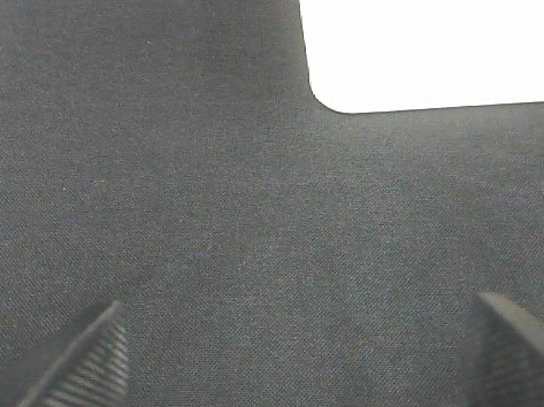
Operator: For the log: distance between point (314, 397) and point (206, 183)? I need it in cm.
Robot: ~16.4 cm
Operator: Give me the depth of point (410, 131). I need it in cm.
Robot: I'd say 43.3 cm.
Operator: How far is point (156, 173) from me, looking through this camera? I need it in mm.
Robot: That's 417 mm.
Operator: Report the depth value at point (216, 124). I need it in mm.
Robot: Close to 440 mm.
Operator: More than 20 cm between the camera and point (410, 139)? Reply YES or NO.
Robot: YES
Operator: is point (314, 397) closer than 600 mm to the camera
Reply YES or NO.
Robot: YES
